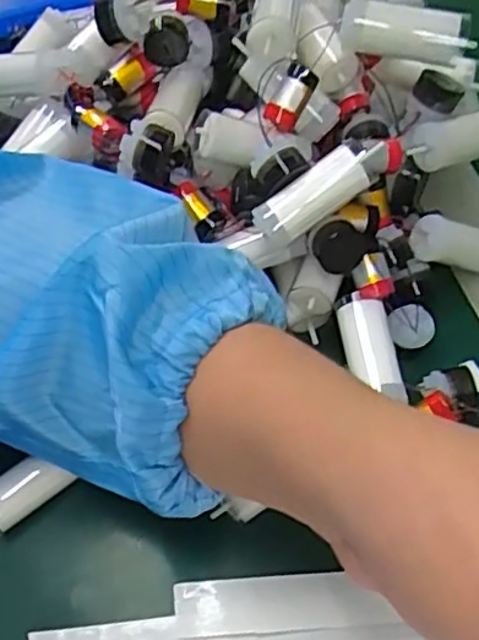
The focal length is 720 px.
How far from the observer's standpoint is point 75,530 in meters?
0.30

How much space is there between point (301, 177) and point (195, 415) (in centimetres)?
12.9

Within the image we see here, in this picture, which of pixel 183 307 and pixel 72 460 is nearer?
pixel 183 307

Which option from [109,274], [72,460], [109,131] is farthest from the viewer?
[109,131]

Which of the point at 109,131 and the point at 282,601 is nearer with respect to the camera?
the point at 282,601

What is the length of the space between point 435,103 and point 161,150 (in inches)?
5.23

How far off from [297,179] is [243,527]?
5.76 inches

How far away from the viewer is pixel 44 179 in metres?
0.28

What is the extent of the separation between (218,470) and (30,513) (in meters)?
0.11

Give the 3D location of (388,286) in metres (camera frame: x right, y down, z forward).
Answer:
(0.066, -0.015, 0.325)

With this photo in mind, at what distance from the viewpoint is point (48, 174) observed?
28.2cm

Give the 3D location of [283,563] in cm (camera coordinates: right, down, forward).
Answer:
(1.8, 9.9, 28.9)

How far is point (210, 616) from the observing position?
27.9cm

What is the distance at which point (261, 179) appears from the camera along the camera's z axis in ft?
1.03

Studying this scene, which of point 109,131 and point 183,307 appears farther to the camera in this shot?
point 109,131

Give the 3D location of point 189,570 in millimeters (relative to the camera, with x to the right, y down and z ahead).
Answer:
(-20, 102, 287)

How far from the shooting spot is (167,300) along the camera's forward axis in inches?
8.73

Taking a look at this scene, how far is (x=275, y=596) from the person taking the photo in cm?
28.4

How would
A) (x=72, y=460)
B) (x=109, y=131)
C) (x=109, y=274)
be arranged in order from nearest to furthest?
1. (x=109, y=274)
2. (x=72, y=460)
3. (x=109, y=131)

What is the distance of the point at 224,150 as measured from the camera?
32.0 cm

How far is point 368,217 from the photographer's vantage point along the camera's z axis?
0.33 meters

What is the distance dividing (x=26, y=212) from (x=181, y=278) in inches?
3.23

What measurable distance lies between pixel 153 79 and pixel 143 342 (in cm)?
18.5
